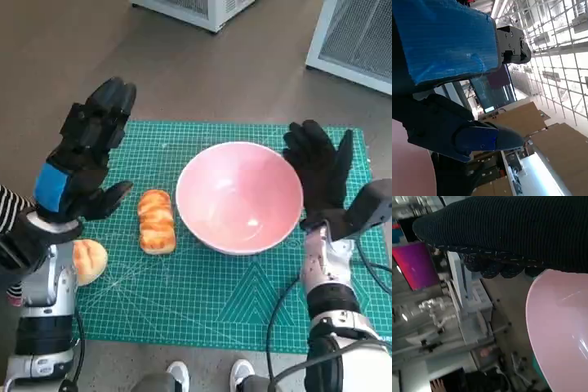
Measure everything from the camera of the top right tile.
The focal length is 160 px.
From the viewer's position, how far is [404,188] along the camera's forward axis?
273mm

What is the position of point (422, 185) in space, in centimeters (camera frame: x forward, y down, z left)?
(29.7, 15.9, 12.3)

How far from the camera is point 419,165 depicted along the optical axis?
0.303 meters

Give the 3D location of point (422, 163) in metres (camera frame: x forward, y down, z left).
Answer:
(0.307, 0.124, 0.127)

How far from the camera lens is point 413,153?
0.297 metres

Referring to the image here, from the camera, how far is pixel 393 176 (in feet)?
0.874

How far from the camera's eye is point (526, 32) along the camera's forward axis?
15.541 feet

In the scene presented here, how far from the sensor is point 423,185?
0.981 ft

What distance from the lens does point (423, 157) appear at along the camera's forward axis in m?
0.312

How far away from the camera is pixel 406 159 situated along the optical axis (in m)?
0.285

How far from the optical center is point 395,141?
266mm
